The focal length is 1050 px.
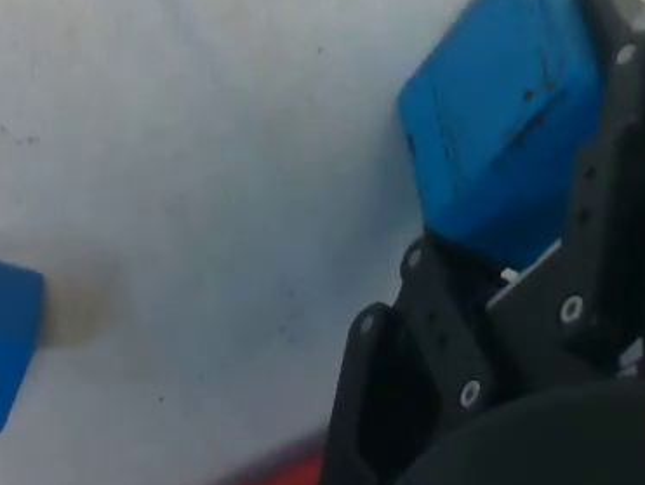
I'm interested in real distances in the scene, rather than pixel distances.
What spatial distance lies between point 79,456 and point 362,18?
15.3 centimetres

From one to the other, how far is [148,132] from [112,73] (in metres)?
0.02

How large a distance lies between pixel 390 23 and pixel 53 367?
130 mm

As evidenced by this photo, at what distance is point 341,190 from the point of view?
0.27 metres

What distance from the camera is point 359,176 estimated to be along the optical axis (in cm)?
26.8

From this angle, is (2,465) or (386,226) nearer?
(386,226)

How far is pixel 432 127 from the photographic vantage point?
24.7 cm

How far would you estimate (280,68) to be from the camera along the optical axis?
248 millimetres

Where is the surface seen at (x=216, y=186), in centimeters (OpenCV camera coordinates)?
(-2.6, -1.4, 26.4)

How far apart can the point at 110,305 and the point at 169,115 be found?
58mm

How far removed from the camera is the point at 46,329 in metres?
0.28

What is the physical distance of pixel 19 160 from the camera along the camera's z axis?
0.25 meters

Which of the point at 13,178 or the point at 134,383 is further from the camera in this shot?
the point at 134,383

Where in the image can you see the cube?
(503, 122)

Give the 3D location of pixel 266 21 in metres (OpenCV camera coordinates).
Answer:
(-0.013, -0.050, 0.241)

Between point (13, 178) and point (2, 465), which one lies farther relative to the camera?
point (2, 465)

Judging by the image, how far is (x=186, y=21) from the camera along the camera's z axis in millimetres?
238

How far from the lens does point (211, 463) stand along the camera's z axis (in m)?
0.32
